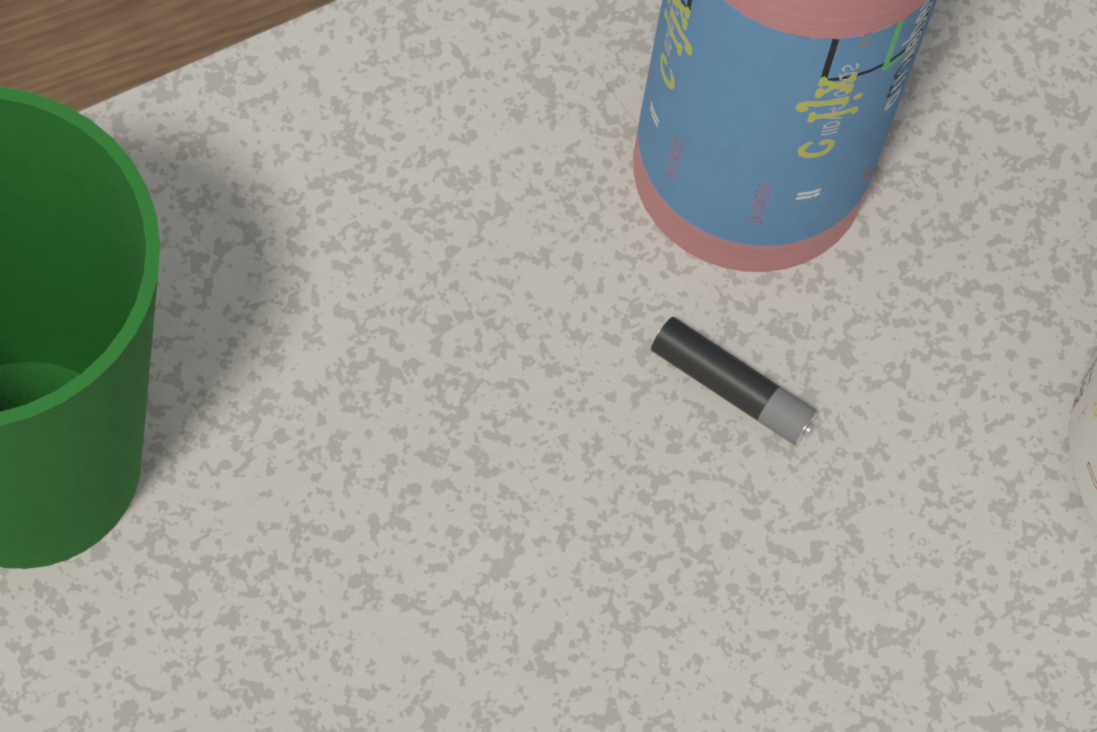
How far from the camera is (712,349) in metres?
0.67

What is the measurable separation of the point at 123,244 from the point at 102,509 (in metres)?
0.07

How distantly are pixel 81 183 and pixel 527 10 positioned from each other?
174mm

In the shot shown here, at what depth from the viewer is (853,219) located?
0.69 meters

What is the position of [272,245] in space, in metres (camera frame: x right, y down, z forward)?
(-0.071, -0.031, 0.686)

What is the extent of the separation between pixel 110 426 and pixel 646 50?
8.17 inches

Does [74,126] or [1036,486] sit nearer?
[74,126]

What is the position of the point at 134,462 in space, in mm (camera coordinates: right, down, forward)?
(-97, 23, 631)

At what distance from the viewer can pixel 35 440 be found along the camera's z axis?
1.818 feet

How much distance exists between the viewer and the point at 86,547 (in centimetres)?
64.6

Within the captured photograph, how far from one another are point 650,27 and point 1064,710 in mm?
212

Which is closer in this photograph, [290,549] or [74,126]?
[74,126]

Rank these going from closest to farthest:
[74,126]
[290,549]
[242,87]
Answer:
[74,126] < [290,549] < [242,87]

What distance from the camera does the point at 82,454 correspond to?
58.1 centimetres

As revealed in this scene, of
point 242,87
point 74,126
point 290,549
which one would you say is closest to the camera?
point 74,126

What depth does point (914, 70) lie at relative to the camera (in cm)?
72.0

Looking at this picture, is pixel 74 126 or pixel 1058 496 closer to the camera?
pixel 74 126

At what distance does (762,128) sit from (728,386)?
2.93 inches

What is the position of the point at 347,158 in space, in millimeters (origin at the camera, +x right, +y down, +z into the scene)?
(-52, -54, 698)

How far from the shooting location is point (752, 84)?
610 millimetres

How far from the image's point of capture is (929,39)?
72.4 centimetres

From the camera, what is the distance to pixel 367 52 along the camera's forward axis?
2.333 feet

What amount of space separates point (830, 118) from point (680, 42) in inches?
1.54
